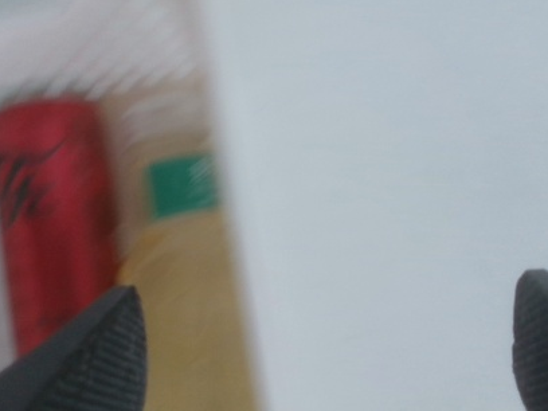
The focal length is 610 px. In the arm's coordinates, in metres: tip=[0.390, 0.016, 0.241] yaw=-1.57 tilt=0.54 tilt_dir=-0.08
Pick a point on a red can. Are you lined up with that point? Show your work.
Red can: pixel (47, 141)
Where the gripper would land: (308, 296)
Offset right in the image ≈ -0.119 m
Offset up in the image ≈ 0.075 m
Image right, in the arm's axes = (cos(yaw), sin(yaw)) = (cos(-1.57), sin(-1.57)) = (0.001, -1.000)
Image up, in the arm's axes = (-sin(yaw), cos(yaw)) = (1.000, 0.001)
Move = offset right * image right + offset up * image up = -0.119 * (0.001, -1.000) + 0.075 * (1.000, 0.001) = (0.075, 0.119) m
Target = tip + move = (0.390, 0.016) + (0.075, 0.119) = (0.465, 0.135) m
Length of the move = sqrt(0.075^2 + 0.119^2) = 0.141 m
Lined up (within 0.02 m)? 0.141 >= 0.02, so no
